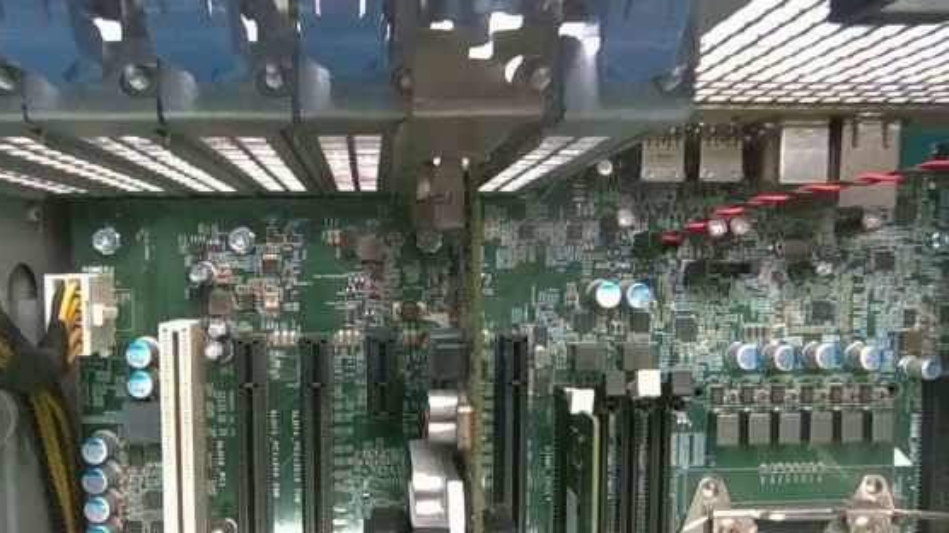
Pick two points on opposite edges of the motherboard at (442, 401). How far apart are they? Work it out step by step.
Physical size: about 27.7 cm
Endpoints: (80, 381), (922, 428)
Size in pixels = sqrt((922 - 80)^2 + (428 - 381)^2) = 843 px
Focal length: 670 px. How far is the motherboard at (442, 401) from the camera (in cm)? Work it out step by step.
Distance from the camera = focal length * physical size / size in pixels = 670 * 27.7 / 843 = 22.0 cm
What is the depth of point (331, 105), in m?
0.104
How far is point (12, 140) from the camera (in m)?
0.117
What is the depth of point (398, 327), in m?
0.215
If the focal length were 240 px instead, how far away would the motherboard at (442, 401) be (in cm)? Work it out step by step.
Distance from the camera = focal length * physical size / size in pixels = 240 * 27.7 / 843 = 7.9 cm
